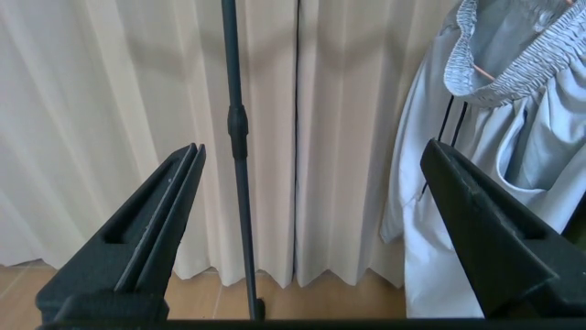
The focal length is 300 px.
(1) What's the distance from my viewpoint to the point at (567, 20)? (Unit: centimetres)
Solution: 28.9
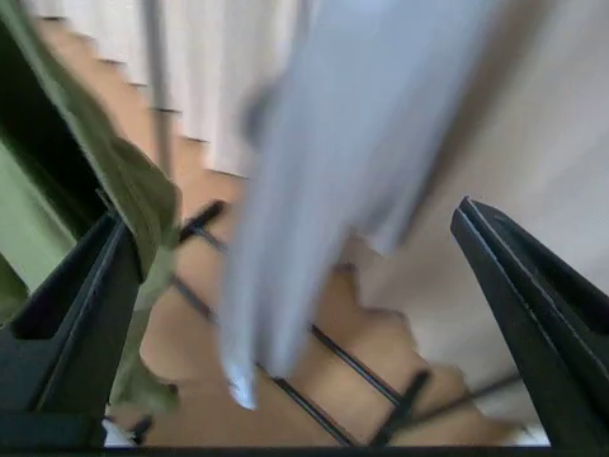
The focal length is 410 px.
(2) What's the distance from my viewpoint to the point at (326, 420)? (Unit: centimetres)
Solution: 90.8
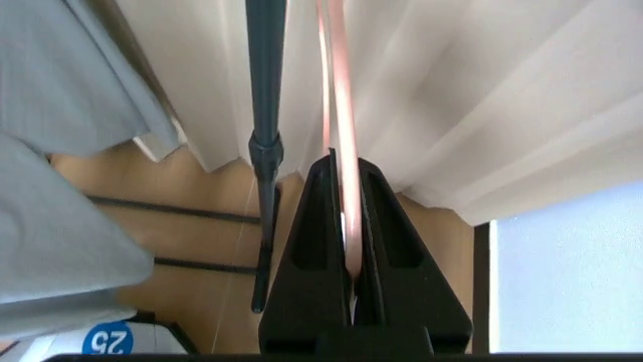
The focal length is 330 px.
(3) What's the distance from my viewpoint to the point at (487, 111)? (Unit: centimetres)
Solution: 56.6
